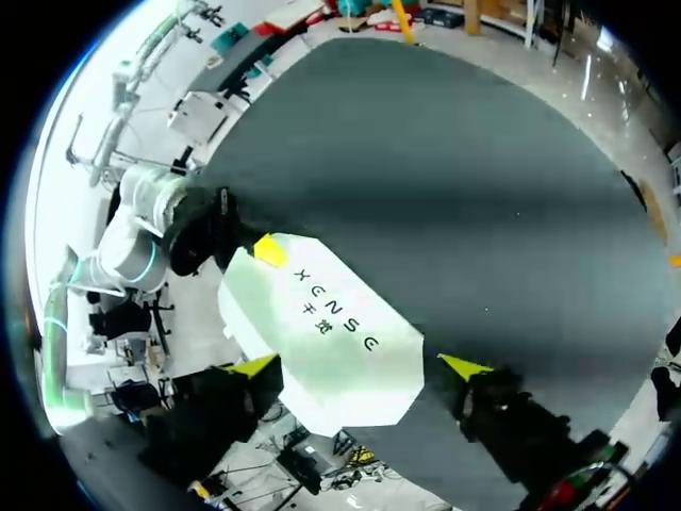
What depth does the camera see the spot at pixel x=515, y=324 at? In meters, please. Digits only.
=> 0.237
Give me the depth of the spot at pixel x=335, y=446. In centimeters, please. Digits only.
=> 88.3
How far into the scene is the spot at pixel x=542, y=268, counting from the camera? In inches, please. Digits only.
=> 8.9
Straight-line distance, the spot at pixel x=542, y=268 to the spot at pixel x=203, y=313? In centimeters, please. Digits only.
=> 217.3
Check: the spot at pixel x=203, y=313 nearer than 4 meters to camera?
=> Yes.
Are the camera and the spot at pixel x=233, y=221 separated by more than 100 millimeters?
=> Yes.
